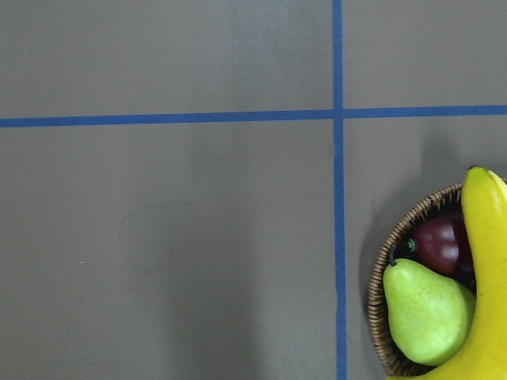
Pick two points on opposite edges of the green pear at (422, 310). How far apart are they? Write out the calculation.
True span ~ 7.0 cm
Opposite edges: (403, 351), (439, 275)
Span in the image = sqrt((439 - 403)**2 + (351 - 275)**2) = 84 px
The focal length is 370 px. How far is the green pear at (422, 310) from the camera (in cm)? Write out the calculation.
Depth = focal length * true span / span in the image = 370 * 7.0 / 84 = 30.8 cm
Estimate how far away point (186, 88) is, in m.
0.390
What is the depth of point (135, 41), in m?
0.397
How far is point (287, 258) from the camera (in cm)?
37.2
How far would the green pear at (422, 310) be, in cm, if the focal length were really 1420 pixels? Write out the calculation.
Depth = focal length * true span / span in the image = 1420 * 7.0 / 84 = 118.3 cm
